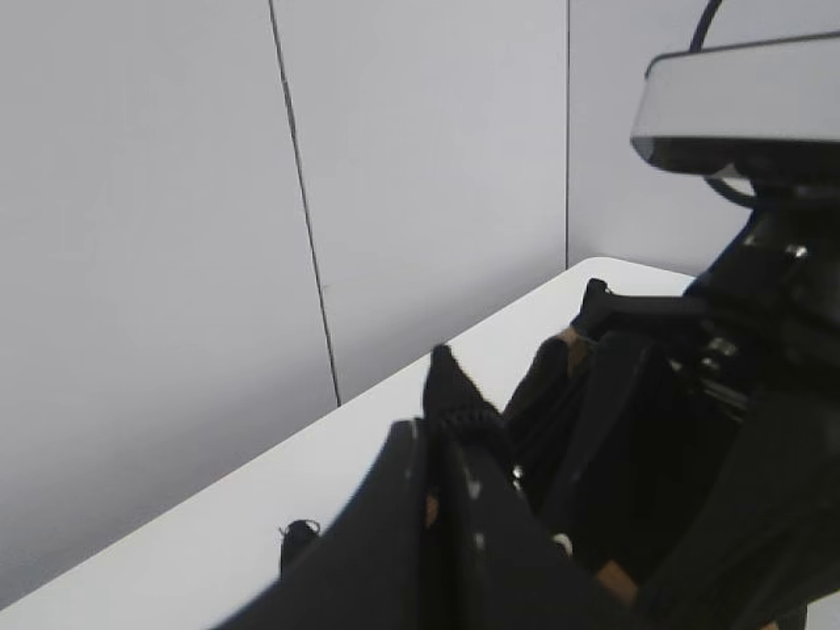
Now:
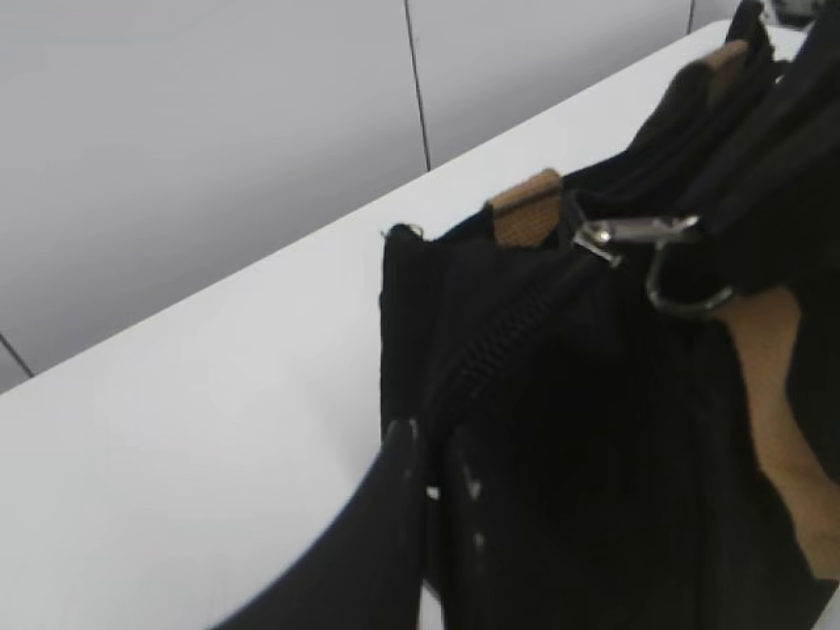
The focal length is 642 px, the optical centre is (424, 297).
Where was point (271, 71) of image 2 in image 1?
[184, 320]
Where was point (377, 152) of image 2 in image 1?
[287, 386]
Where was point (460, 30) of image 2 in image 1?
[363, 277]
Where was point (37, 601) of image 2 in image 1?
out of view
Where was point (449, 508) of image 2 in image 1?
on the gripper
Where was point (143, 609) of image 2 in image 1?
out of view
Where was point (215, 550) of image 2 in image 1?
out of view
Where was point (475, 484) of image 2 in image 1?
on the gripper
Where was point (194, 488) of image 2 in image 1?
out of view
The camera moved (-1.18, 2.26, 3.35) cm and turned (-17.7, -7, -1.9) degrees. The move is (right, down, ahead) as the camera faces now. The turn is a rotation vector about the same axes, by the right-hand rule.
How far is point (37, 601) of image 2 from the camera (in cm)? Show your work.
Match in image 1: out of view, so can't triangulate
Depth by eye ≈ 32.5 cm
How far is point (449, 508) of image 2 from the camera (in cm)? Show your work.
Match in image 1: it moves with the camera, so can't triangulate
Depth by eye ≈ 9.4 cm
